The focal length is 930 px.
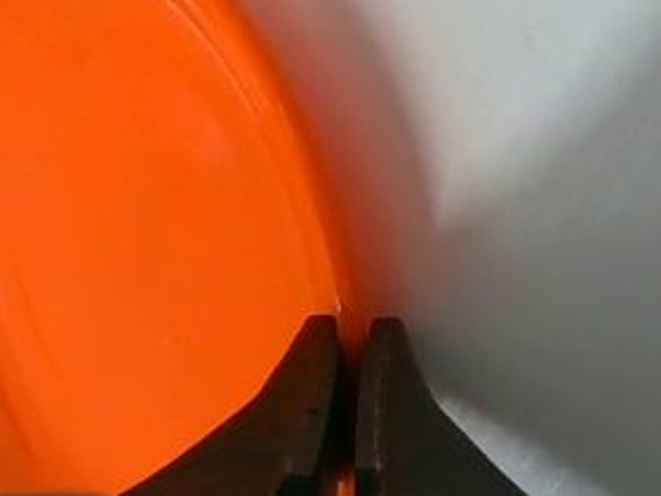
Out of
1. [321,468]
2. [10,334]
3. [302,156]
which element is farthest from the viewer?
[10,334]

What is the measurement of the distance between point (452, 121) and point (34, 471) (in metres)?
0.152

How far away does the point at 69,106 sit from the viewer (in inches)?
7.45

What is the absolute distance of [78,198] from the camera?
0.641ft

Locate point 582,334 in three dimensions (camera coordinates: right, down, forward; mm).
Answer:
(34, 12, 124)

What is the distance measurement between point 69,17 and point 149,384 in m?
0.075

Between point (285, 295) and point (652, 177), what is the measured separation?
67mm

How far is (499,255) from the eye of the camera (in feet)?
0.428

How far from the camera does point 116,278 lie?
0.193m

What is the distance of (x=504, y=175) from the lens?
0.127m

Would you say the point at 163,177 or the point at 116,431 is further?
the point at 116,431

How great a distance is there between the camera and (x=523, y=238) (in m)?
0.127

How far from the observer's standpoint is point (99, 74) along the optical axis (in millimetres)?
179

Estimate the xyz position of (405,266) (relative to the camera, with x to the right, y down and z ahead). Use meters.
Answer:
(0.012, 0.003, 0.143)

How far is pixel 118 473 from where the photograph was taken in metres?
0.210

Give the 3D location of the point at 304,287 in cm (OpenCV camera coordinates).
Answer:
(-0.4, 0.6, 15.2)

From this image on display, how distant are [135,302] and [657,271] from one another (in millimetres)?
111

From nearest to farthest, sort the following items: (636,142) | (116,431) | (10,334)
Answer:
(636,142), (116,431), (10,334)

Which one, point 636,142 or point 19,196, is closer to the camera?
point 636,142

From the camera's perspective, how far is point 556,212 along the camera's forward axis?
12.2 centimetres

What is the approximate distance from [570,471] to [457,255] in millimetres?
35

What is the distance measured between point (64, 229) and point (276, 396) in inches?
4.34

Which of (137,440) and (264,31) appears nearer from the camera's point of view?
(264,31)
